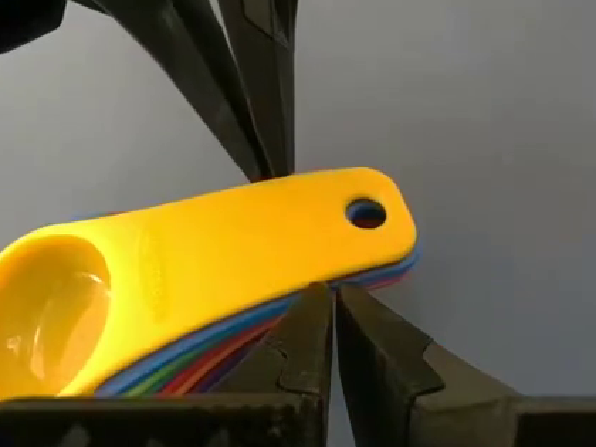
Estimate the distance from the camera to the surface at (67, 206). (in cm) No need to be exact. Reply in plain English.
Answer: The camera's distance to the surface at (67, 206) comes out to 23 cm.
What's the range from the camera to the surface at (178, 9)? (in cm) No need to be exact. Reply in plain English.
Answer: Looking through the camera, the surface at (178, 9) is about 10 cm away.
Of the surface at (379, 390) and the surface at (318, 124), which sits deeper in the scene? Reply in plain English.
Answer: As for the surface at (379, 390) and the surface at (318, 124), the farther away is the surface at (318, 124).
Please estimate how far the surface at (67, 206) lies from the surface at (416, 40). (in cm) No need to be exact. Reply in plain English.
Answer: Taking depth into account, the surface at (67, 206) and the surface at (416, 40) are 19 cm apart.
